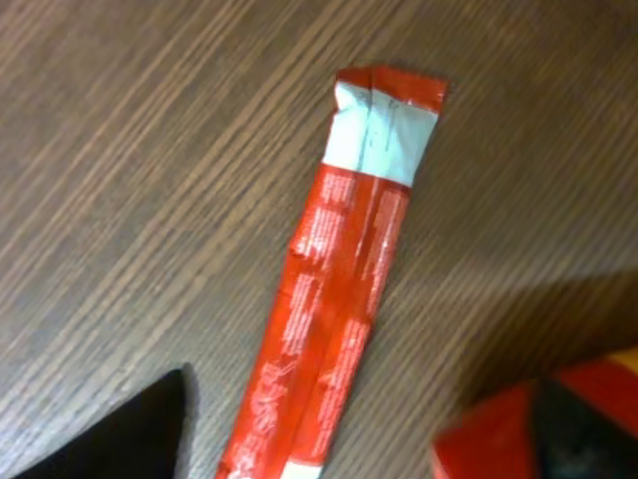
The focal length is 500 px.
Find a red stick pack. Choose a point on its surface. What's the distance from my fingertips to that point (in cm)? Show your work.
Where the fingertips would meet: pixel (358, 394), depth ≈ 9.5 cm
Red stick pack: pixel (389, 99), depth ≈ 15.1 cm
Forward = object depth − fingertip depth = 15.1 − 9.5 = 5.6 cm
Right of the fingertips ≈ 0.9 cm
Down from the fingertips ≈ -6.8 cm
Straight-line distance = √(forward² + right² + down²) = √(5.6² + 0.9² + (-6.8)²) = 8.9 cm
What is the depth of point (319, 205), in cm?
15.1
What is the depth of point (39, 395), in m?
0.152
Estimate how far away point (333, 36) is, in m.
0.156
